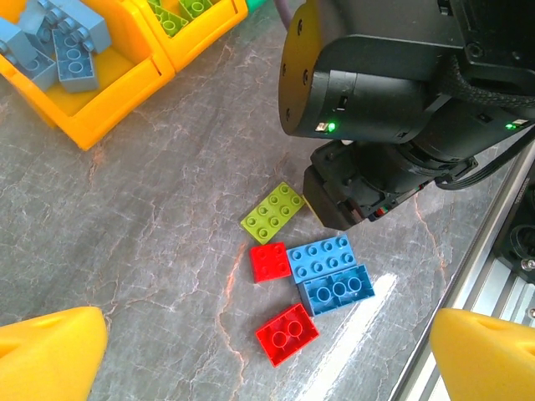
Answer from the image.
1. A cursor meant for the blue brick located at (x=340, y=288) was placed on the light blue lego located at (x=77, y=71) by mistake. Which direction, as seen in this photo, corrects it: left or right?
right
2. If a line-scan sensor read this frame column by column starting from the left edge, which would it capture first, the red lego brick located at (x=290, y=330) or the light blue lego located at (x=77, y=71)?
the light blue lego
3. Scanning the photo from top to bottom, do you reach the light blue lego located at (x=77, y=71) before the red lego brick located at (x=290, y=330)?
yes
